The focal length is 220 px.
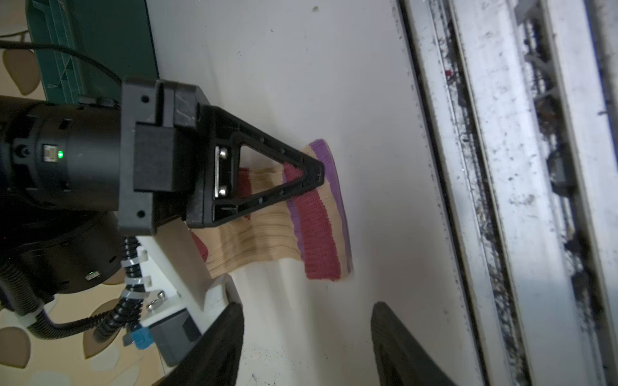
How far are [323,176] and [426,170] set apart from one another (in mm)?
66

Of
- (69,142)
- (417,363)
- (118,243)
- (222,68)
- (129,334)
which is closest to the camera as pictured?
(417,363)

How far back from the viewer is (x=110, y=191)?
0.367 feet

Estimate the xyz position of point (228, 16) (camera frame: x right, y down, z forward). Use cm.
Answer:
(-7.7, -15.7, 20.6)

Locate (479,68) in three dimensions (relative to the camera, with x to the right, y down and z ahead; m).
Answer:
(0.086, -0.058, 0.108)

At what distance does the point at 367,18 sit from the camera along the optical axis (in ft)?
0.446

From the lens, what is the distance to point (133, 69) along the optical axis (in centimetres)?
28.0

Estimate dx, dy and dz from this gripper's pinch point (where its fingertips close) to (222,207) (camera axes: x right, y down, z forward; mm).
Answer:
(-50, -43, 34)

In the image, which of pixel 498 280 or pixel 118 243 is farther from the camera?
pixel 118 243

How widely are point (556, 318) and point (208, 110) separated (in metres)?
0.202

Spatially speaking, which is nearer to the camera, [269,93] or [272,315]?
[269,93]

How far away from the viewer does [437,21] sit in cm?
11.5

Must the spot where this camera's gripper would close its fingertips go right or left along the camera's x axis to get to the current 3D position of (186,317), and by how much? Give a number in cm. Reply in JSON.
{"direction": "left", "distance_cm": 7.2}

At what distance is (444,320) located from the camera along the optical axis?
0.456 ft

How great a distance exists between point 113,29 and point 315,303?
14.97 inches

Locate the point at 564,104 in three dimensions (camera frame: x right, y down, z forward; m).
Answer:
(0.111, -0.036, 0.094)

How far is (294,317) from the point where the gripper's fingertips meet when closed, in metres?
0.147

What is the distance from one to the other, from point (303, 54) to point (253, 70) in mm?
58

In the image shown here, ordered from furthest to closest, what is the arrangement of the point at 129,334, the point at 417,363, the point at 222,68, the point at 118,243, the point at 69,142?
the point at 222,68 > the point at 118,243 > the point at 129,334 > the point at 69,142 > the point at 417,363

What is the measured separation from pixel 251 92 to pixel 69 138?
0.439 feet

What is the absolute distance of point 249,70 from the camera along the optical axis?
202 mm

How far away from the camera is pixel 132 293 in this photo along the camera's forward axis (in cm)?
13.6

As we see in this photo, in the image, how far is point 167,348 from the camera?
12.7 cm

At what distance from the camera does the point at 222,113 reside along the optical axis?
0.394 feet

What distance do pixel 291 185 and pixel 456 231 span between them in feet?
0.342

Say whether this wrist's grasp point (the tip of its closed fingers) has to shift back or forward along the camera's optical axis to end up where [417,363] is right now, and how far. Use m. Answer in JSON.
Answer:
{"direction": "back", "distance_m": 0.032}

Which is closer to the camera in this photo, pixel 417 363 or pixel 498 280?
pixel 417 363
